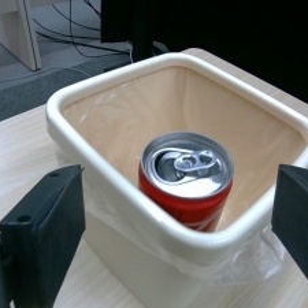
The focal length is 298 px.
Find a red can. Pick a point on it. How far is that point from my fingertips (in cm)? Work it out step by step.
Where the fingertips would meet: at (182, 184), depth: about 11.4 cm
Red can: at (185, 179), depth: about 16.6 cm
Forward = object depth - fingertip depth = 16.6 - 11.4 = 5.2 cm
Right of the fingertips: about 0.6 cm
Down from the fingertips: about 0.1 cm
Straight-line distance = sqrt(forward^2 + right^2 + down^2) = sqrt(5.2^2 + 0.6^2 + 0.1^2) = 5.2 cm
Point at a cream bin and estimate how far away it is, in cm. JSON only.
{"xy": [74, 100], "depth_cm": 21.9}
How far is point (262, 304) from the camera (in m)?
0.277
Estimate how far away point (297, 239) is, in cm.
8.6
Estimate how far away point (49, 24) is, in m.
1.998
